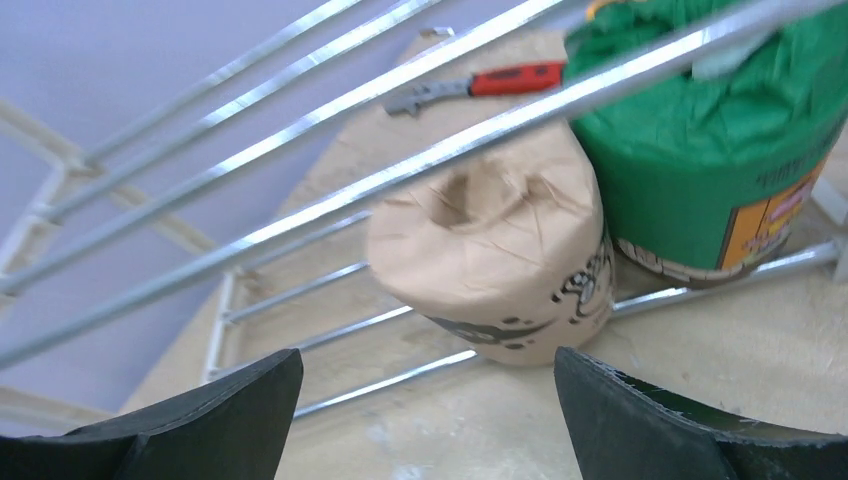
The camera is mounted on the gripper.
- Were the wrist camera rolled upside down about its lens axis, would the green roll at x=708, y=149 show up to the right or left of the tan-wrapped roll at x=490, y=252?
= left
- Which side of the tan-wrapped roll at x=490, y=252, left or right in the image, would need padding to protect it from a sideways knock against the green roll at x=708, y=149?
= right
- Which of the green roll at x=708, y=149 or the tan-wrapped roll at x=490, y=252 survives longer if the picture is cropped upward from its bottom?
= the green roll
